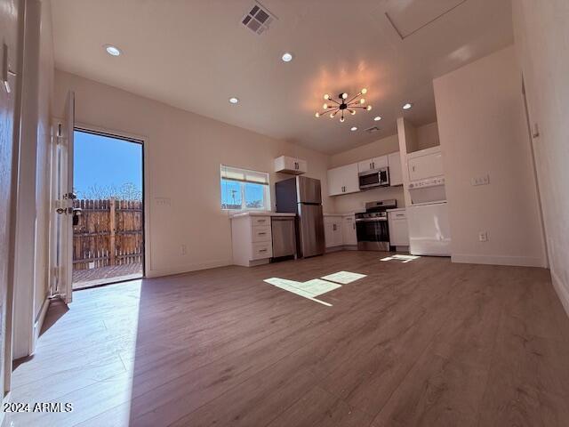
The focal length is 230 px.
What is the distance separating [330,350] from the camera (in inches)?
41.0

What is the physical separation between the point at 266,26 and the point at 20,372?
3.03 metres

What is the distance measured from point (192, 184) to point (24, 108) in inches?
97.7

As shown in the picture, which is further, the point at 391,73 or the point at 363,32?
the point at 391,73

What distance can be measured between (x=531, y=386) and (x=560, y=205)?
3.19ft

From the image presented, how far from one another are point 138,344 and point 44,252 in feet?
4.91

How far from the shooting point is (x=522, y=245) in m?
2.62

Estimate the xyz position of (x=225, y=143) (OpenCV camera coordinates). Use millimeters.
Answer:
(-1091, -1287, 4188)

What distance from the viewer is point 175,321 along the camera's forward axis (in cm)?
150

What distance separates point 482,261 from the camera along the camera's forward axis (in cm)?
287

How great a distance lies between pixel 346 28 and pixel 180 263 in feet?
11.9

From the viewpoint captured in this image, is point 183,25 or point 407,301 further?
point 183,25

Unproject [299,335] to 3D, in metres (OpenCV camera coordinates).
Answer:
(0.08, 0.65, 1.20)

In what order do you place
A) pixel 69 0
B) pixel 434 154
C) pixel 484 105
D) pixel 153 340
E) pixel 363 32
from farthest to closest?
pixel 434 154 → pixel 484 105 → pixel 363 32 → pixel 69 0 → pixel 153 340

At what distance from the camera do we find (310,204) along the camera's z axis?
4.80 meters

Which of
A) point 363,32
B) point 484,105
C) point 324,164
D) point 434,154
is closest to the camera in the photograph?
point 363,32

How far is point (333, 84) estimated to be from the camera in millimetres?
3283

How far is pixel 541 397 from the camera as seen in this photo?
69 centimetres

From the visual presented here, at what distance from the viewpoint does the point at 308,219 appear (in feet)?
15.4

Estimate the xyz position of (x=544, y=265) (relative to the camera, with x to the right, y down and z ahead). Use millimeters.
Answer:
(2814, 563, 2457)

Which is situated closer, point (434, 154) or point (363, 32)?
point (363, 32)

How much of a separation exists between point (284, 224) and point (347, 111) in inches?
92.9

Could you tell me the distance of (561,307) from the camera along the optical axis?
134cm
